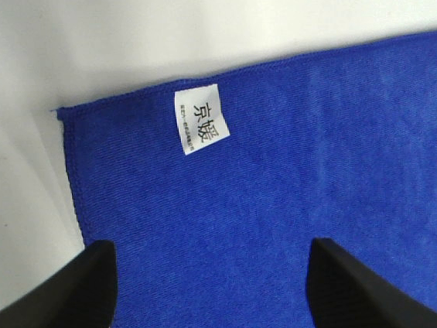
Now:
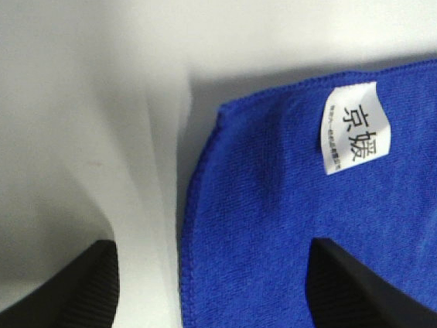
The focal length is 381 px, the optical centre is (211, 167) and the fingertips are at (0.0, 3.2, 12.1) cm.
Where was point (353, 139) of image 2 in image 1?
[200, 127]
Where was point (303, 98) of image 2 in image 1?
[149, 101]
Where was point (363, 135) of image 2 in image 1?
[206, 123]
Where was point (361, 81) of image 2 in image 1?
[197, 85]
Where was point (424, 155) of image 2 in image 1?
[289, 137]
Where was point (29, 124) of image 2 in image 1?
out of view
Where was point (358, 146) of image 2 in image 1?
[203, 131]
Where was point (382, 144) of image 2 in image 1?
[220, 128]
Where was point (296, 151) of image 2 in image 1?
[163, 140]
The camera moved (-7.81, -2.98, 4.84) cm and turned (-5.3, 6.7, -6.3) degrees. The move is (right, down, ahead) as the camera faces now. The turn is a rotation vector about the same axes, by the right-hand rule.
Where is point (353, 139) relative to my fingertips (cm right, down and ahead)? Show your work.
Same point in image 1: (200, 127)
Lens distortion: small
Corrected for the turn = (200, 127) rotated by (5.3, -6.7, 6.3) degrees = (161, 87)
Disparity in x = 161 - 353 = -192 px
Pixels from centre = 161 - 211 = -50 px
Depth = (focal length * move right - pixels from centre * move ahead) / disparity = (381 * (-7.81) - (-50) * 4.84) / (-192) = (-2975.61 - (-242)) / (-192) = -2733.61 / (-192) = 14.2 cm
Right of the camera = (x - centre x) * depth / focal length = (353 - 211) * 14.2 / 381 = 5.3 cm
Down from the camera = (y - centre y) * depth / focal length = (139 - 167) * 14.2 / 381 = -1.0 cm
Offset = (right, down, depth) - fingertips = (5.3, -1.0, 14.2) - (0.0, 3.2, 12.1) = (5.3, -4.2, 2.1) cm
Is that point where the fingertips would close? no
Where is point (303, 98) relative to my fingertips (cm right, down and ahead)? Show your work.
Same point in image 1: (149, 101)
Lens distortion: small
Corrected for the turn = (149, 101) rotated by (5.3, -6.7, 6.3) degrees = (110, 53)
Disparity in x = 110 - 303 = -193 px
Pixels from centre = 110 - 211 = -101 px
Depth = (focal length * move right - pixels from centre * move ahead) / disparity = (381 * (-7.81) - (-101) * 4.84) / (-193) = (-2975.61 - (-488.84)) / (-193) = -2486.77 / (-193) = 12.9 cm
Right of the camera = (x - centre x) * depth / focal length = (303 - 211) * 12.9 / 381 = 3.1 cm
Down from the camera = (y - centre y) * depth / focal length = (98 - 167) * 12.9 / 381 = -2.3 cm
Offset = (right, down, depth) - fingertips = (3.1, -2.3, 12.9) - (0.0, 3.2, 12.1) = (3.1, -5.5, 0.8) cm
Is that point where the fingertips would close? no
